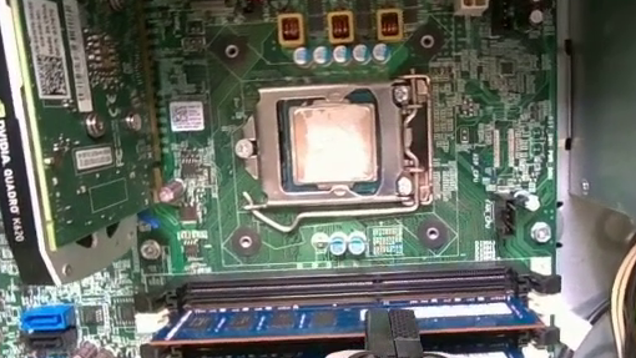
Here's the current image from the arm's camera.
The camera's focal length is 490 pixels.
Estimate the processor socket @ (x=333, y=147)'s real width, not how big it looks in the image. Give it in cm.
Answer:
Around 5.1cm.
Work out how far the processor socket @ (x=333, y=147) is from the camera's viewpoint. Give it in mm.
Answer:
Around 190mm.
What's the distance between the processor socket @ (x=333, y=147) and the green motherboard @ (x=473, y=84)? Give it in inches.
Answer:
Around 2.3in.
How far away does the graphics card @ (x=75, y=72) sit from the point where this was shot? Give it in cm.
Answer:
Around 13.8cm.
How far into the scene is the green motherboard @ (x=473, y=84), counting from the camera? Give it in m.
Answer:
Around 0.191m.
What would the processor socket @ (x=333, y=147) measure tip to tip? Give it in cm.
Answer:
Around 7.4cm.
